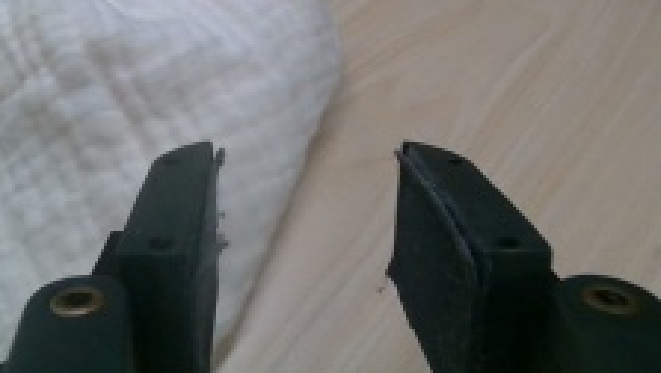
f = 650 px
<question>I'd like the distance from the camera to pixel (96, 102).</question>
<answer>17.4 centimetres</answer>
<question>Which is the far one, pixel (386, 300) or pixel (526, 96)?</question>
<answer>pixel (526, 96)</answer>
<question>Give me the range from the camera to pixel (241, 288).</question>
<answer>18.4 centimetres</answer>
<question>How far is pixel (185, 318) from me, looking through this camera?</question>
<answer>7.4 centimetres</answer>
<question>Could you tell me how far apart pixel (185, 318) and pixel (526, 96) really are?</question>
<answer>21.3 centimetres</answer>
